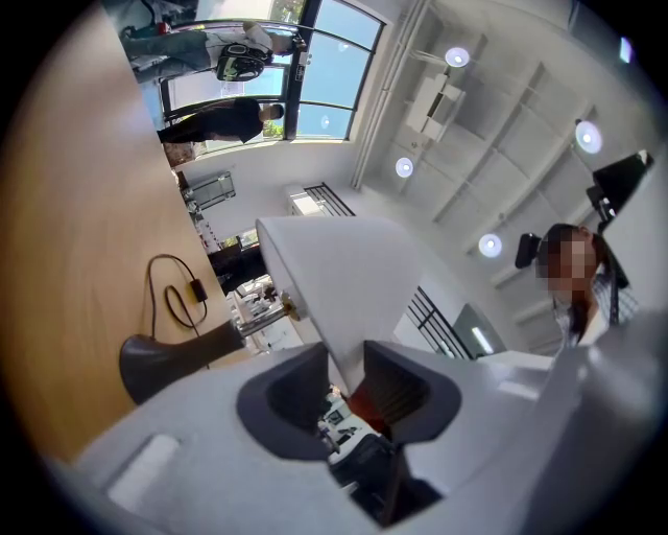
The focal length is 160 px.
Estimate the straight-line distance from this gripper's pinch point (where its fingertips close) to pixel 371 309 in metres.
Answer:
0.029

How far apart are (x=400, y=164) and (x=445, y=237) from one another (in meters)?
2.364

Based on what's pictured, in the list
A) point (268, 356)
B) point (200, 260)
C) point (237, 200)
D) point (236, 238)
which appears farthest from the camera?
point (236, 238)

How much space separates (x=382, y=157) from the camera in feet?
13.660

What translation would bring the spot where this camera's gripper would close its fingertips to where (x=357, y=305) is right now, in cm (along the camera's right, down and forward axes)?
(0.6, -2.3, 0.8)

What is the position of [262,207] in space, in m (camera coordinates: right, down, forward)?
(-1.947, -1.498, 3.632)

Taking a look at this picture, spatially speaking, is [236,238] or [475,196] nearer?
[475,196]

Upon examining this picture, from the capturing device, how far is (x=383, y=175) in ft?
14.837

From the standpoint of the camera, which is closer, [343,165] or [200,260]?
[200,260]

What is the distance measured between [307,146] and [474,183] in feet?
12.985

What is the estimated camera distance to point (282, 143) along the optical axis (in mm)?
2659

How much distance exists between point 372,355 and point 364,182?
17.750ft

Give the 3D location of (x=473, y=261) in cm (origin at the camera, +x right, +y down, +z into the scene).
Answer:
(365.2, -11.8, 350.0)

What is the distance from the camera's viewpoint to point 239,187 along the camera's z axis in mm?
2850

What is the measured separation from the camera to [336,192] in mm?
4278

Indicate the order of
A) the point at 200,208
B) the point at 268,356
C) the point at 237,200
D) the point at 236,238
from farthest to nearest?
the point at 236,238 > the point at 237,200 > the point at 200,208 > the point at 268,356

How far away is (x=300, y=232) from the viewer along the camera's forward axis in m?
0.125

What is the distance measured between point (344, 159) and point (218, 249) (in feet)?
13.771

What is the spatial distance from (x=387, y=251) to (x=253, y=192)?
3.992 m

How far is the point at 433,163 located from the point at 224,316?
486.1cm

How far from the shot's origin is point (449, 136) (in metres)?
2.611

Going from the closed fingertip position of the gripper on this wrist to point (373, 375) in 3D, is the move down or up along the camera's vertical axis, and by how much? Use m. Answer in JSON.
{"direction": "down", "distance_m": 0.025}

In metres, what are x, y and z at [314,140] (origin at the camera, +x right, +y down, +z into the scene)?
(-0.563, -2.924, 3.057)

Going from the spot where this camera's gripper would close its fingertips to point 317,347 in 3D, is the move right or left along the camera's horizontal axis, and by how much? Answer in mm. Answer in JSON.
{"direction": "left", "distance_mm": 22}

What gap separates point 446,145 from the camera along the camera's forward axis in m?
2.786

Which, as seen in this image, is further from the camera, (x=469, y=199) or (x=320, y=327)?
(x=469, y=199)

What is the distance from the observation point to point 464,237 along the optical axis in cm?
342.1
